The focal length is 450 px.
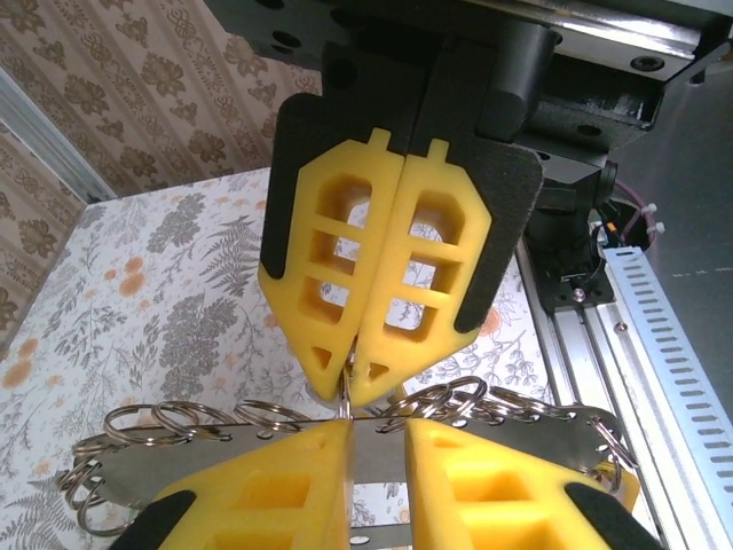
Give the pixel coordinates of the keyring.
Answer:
(519, 406)

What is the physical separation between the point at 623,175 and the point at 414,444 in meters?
0.59

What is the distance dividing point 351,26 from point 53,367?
0.67 meters

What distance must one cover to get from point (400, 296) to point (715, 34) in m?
0.08

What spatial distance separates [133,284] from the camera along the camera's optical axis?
647 mm

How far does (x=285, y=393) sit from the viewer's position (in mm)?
481

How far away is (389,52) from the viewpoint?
0.289ft

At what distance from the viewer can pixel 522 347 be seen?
1.475 ft

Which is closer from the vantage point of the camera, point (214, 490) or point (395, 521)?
point (214, 490)

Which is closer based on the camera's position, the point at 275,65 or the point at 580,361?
the point at 580,361

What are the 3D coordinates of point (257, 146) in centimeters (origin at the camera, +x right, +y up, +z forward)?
(-20.2, 23.1, 79.2)

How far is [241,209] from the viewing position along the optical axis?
69.4 centimetres

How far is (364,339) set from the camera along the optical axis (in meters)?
0.10

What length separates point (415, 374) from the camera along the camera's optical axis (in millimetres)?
104

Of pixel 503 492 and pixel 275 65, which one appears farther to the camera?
pixel 275 65

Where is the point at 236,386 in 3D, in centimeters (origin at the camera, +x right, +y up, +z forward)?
(-15.1, -12.5, 50.1)

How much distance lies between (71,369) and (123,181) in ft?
1.40

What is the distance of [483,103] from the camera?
0.08 metres
